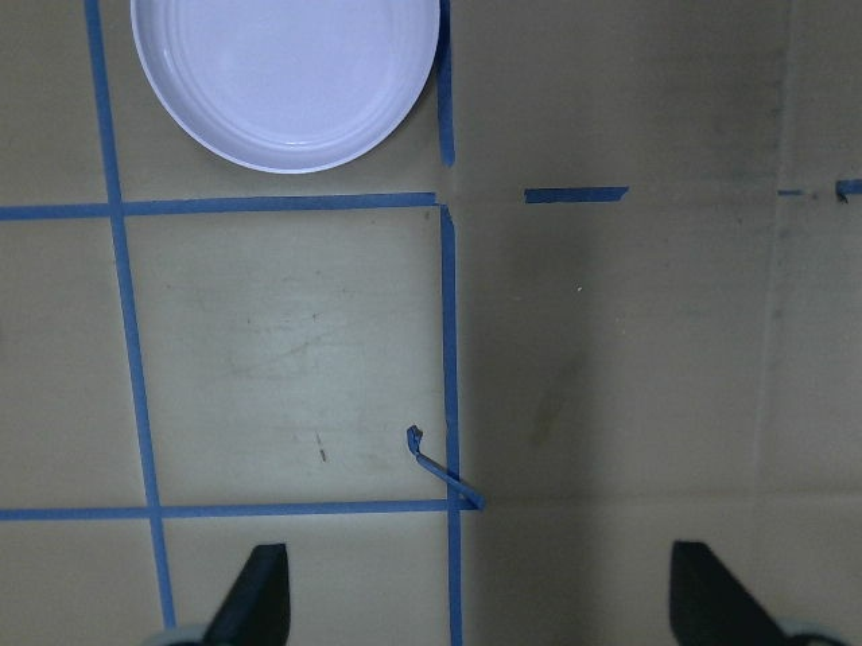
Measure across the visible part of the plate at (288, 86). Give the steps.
Actual size ≈ 17.8 cm
Opposite edges: (152, 86), (423, 86)
Size in pixels = 423 − 152 = 271 px
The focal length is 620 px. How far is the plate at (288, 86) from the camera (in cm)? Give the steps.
Distance from the camera = focal length × actual size ÷ size in pixels = 620 × 17.8 ÷ 271 = 40.7 cm
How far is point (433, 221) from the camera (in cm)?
45.3
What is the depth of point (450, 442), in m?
0.488
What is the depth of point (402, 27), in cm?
41.4
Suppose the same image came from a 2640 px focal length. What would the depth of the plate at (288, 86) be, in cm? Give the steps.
Distance from the camera = focal length × actual size ÷ size in pixels = 2640 × 17.8 ÷ 271 = 173.4 cm
